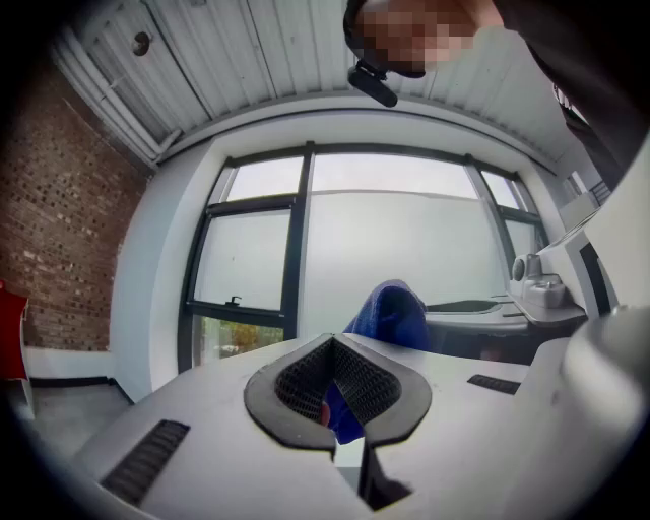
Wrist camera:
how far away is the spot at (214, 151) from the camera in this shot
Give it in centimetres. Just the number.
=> 104.0
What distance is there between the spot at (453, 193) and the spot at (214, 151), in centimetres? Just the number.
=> 210.1
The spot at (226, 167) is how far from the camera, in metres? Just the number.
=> 1.193
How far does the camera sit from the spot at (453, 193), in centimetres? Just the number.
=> 97.8
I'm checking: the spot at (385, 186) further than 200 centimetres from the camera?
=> nope
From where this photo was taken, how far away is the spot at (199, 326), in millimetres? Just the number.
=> 948
